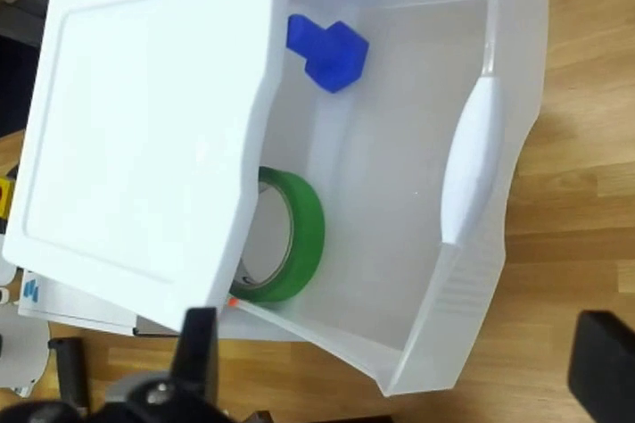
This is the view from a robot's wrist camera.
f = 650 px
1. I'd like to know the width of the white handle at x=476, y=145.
2.4 centimeters
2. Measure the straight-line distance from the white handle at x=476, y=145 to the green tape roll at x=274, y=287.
20.0 centimeters
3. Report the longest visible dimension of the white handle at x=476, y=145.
8.7 centimeters
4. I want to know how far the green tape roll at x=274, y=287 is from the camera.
48.3 centimeters
